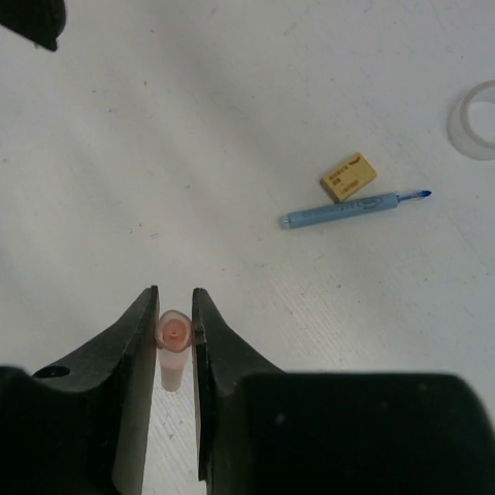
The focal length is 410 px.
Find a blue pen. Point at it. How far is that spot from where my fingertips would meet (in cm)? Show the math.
Where the fingertips would meet: at (176, 298), depth ≈ 14.9 cm
Blue pen: at (386, 201), depth ≈ 28.1 cm
Ahead = object depth − fingertip depth = 28.1 − 14.9 = 13.2 cm
Right of the fingertips ≈ 14.1 cm
Down from the fingertips ≈ -5.3 cm
Straight-line distance = √(ahead² + right² + down²) = √(13.2² + 14.1² + (-5.3)²) = 20.0 cm
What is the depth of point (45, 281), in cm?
31.2
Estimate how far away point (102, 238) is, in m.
0.311
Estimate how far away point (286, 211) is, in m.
0.297
